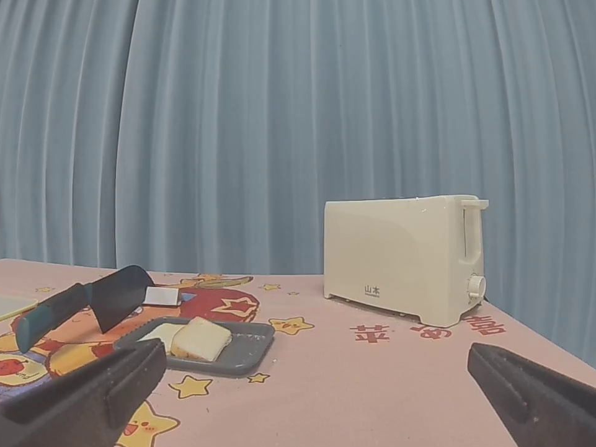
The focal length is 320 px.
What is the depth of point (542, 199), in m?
1.172
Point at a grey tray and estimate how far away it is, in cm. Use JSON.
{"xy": [247, 348], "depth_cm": 31.5}
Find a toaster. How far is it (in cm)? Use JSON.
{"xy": [404, 256], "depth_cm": 39.8}
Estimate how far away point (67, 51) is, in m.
1.292
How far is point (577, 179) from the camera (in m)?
1.162
